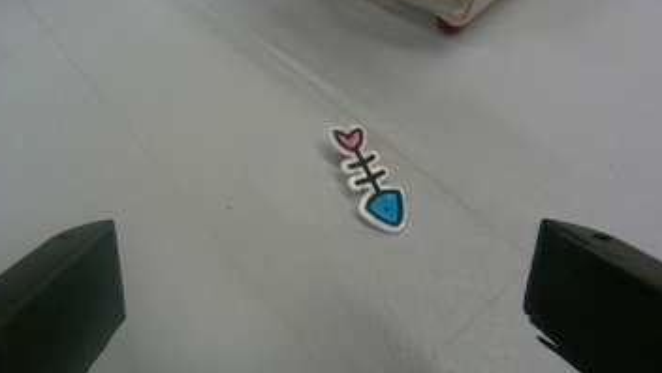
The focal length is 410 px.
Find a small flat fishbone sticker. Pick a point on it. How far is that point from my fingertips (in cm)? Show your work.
Where the fingertips would meet: at (317, 232), depth ≈ 11.2 cm
Small flat fishbone sticker: at (367, 179), depth ≈ 18.5 cm
Ahead = object depth − fingertip depth = 18.5 − 11.2 = 7.3 cm
Right of the fingertips ≈ 2.8 cm
Down from the fingertips ≈ -1.9 cm
Distance = √(ahead² + right² + down²) = √(7.3² + 2.8² + (-1.9)²) = 8.0 cm
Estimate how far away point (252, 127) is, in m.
0.21
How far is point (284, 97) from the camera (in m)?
0.22
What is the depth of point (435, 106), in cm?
20.6
